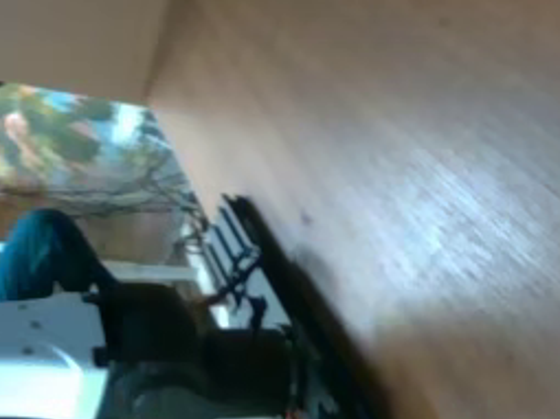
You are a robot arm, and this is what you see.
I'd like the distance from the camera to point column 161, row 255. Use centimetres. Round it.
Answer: around 299cm
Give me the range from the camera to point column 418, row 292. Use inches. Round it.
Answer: around 17in
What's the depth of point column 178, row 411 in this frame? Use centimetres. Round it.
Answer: around 43cm
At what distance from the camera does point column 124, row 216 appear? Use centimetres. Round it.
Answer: around 286cm
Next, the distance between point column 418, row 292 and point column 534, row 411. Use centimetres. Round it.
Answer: around 11cm
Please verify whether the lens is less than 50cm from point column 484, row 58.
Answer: yes
